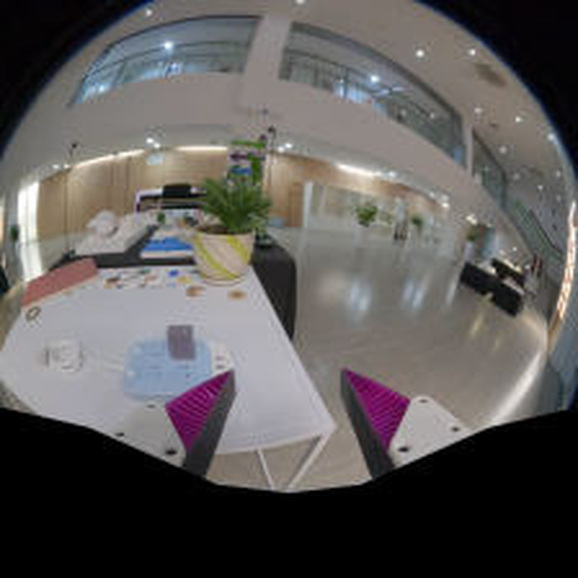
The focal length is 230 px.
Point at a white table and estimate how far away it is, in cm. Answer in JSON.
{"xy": [104, 349], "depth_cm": 29.5}
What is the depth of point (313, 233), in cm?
582.8
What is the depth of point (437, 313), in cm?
245.3
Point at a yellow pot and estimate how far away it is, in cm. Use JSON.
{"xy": [228, 238], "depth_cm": 52.9}
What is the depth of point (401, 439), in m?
0.07
